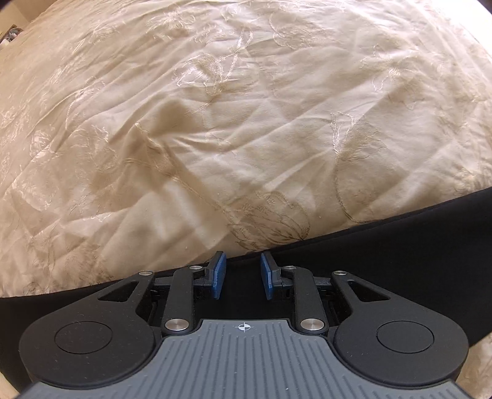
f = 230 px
From where the picture was taken, the smooth black fabric pants located at 384,246 is about 13 centimetres away.
Measured in 3D, the distance from the spot at pixel 148,206 to the smooth black fabric pants located at 384,246 is 18 centimetres.
From the camera's viewpoint, the farther of the spot at pixel 269,325 and the spot at pixel 154,269 is the spot at pixel 154,269.
From the lens, the spot at pixel 140,109 is about 17 centimetres away.
In this photo, of the spot at pixel 86,110 and the spot at pixel 148,206, the one closer to the camera is the spot at pixel 148,206.
